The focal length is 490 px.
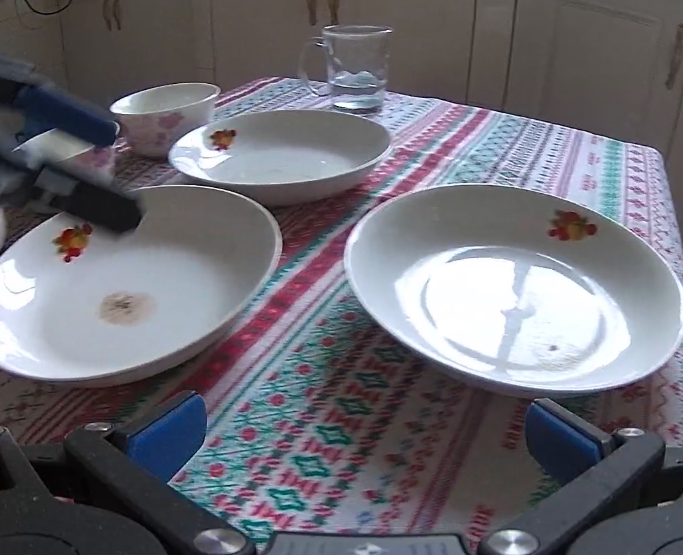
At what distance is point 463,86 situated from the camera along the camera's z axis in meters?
1.034

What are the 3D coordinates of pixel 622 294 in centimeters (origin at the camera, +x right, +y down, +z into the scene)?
(15.9, 0.9, 25.0)

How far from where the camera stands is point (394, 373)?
228mm

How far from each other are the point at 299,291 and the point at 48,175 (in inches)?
6.33

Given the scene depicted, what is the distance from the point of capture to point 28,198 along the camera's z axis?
0.138m

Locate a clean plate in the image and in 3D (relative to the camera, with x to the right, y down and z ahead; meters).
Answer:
(518, 286), at (0.101, 0.005, 0.272)

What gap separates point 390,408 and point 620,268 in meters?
0.163

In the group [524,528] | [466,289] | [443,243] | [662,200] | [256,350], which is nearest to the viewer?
[524,528]

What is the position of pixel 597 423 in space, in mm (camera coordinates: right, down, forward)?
(113, 65, 193)

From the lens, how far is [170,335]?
0.240 m

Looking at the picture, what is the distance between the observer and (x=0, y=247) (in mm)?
315

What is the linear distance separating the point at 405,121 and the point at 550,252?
275mm

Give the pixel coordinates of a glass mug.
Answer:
(355, 66)

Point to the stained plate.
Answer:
(125, 286)

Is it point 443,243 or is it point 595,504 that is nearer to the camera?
point 595,504

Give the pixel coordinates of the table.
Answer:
[618, 173]

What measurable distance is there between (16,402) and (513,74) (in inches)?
41.40

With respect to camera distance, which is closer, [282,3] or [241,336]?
[241,336]

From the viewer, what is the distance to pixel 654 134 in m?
0.861

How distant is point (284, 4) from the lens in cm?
112.8

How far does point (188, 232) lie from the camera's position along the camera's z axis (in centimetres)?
31.0
